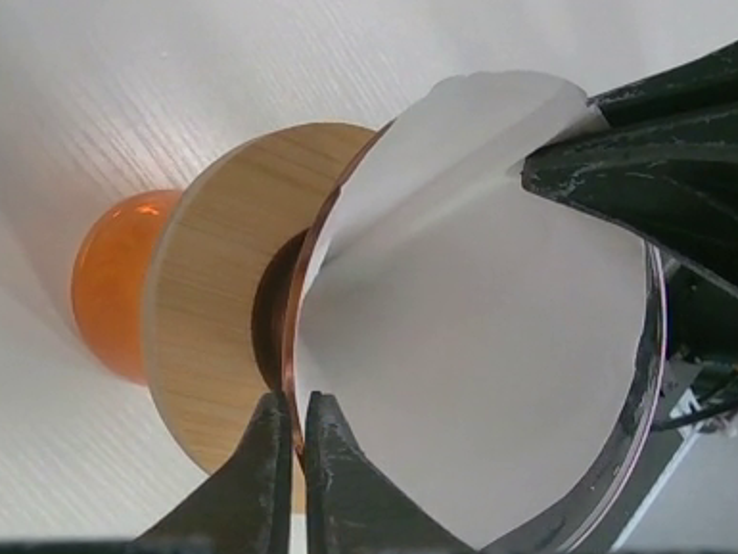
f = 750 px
Input: What is the direct line distance between the point at 156,353 and the point at 240,248? In m, please.
Output: approx. 0.038 m
Input: how far away is the point at 338,443 from the camera in this shot
In m, please.
Output: approx. 0.113 m
Input: distance camera the point at 240,248
In m, please.
Output: approx. 0.213 m
Input: In this photo, does the point at 439,35 lie less than 0.8 m from the point the shot was taken from?
Output: yep
